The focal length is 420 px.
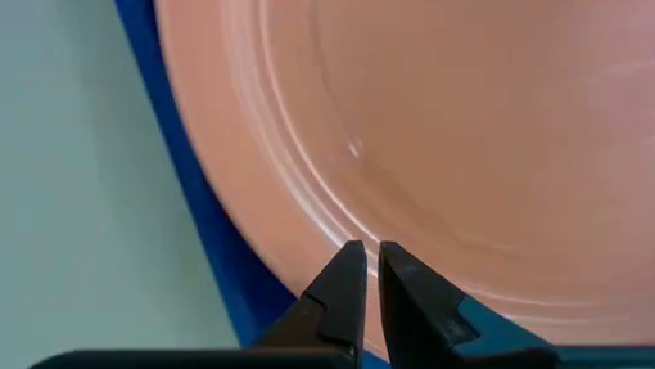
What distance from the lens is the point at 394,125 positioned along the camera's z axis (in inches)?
5.58

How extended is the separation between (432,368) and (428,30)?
11.1 cm

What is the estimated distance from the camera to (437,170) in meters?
0.143

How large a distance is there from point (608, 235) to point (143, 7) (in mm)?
174

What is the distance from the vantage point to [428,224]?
0.145 metres

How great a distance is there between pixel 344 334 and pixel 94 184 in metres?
0.154

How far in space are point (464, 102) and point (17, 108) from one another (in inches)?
6.67

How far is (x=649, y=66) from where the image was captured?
0.442 ft

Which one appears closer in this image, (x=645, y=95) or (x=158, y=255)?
(x=645, y=95)

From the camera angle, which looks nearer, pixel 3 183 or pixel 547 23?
pixel 547 23

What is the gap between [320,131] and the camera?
140 mm

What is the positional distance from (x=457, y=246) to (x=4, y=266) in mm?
186

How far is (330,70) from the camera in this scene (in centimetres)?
14.0

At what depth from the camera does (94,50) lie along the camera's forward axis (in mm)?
161

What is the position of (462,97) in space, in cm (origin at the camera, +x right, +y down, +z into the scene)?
(4.6, -2.9, 14.0)

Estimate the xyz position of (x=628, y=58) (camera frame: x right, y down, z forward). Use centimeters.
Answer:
(10.0, -4.2, 13.5)

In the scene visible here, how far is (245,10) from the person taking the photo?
132mm

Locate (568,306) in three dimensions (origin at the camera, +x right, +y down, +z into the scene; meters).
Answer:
(0.082, 0.041, 0.136)

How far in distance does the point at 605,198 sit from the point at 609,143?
1.9cm

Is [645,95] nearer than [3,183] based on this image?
Yes

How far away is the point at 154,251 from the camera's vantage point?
7.03 inches
